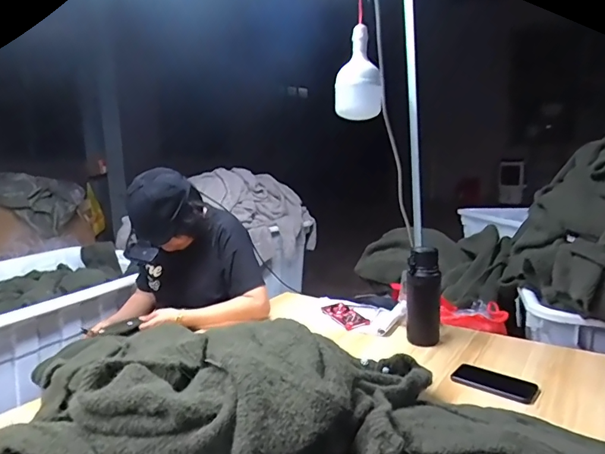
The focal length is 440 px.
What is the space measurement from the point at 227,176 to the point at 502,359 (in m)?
1.682

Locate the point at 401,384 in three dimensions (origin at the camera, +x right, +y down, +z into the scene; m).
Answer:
(0.178, 0.282, 0.795)

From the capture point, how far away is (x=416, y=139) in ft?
3.907

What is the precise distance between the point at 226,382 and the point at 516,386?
61.4 centimetres

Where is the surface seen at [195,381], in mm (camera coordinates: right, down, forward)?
(-155, 224, 641)

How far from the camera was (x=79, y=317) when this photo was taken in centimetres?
140.5

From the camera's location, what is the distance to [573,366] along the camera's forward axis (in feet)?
3.149

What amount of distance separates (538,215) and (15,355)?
1.569 m

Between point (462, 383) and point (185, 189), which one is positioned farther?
point (185, 189)

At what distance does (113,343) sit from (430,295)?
0.725 meters

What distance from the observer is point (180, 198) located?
1.209 meters

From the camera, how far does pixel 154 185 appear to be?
1167 mm

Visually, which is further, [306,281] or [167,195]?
[306,281]

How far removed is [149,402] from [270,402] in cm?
15.9

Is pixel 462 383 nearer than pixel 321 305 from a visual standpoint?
Yes

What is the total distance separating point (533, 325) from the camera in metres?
1.219

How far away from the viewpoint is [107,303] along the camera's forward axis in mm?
1516

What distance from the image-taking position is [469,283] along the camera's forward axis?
4.666 ft

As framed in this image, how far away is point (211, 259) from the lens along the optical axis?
1298 mm

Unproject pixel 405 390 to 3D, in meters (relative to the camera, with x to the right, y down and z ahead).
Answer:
(0.181, 0.288, 0.779)

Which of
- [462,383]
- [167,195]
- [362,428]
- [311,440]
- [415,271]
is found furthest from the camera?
[167,195]

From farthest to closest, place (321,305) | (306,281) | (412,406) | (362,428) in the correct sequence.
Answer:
(306,281) → (321,305) → (412,406) → (362,428)

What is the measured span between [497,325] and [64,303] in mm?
1296
